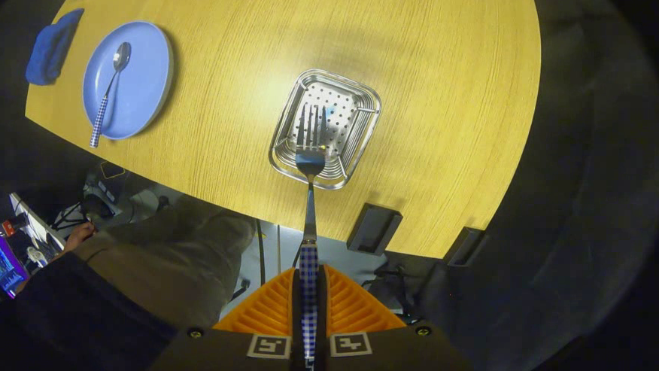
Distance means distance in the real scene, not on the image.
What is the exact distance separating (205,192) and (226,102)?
0.501 ft

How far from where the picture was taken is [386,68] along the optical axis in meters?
0.28

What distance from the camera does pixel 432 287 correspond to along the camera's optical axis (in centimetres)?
117.2

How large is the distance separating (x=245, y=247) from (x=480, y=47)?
78.2cm

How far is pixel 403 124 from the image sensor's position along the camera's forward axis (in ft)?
1.00

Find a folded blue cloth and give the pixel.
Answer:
(51, 47)

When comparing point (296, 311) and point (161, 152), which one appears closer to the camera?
point (296, 311)

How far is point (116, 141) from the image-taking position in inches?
11.56

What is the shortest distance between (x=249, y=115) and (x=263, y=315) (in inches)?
10.95

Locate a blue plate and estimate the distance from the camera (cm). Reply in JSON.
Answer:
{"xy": [143, 80], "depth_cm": 25.7}

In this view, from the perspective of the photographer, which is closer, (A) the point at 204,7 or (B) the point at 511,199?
(A) the point at 204,7

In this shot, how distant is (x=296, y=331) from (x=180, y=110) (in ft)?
1.12

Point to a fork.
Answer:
(310, 192)

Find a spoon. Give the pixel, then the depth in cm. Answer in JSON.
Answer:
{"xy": [110, 90], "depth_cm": 25.4}

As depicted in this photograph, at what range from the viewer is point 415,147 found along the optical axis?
0.32m

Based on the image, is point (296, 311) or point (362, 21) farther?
point (362, 21)

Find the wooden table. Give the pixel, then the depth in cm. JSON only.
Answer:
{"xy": [350, 34], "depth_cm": 26.0}

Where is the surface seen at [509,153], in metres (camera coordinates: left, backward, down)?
(-0.296, -0.321, -0.054)

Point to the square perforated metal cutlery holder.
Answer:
(359,107)

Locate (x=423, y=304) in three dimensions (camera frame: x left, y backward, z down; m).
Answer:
(-0.513, -1.108, 0.731)

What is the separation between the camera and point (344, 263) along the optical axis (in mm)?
1303

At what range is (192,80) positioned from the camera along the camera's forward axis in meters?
0.27

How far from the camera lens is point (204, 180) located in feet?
1.07
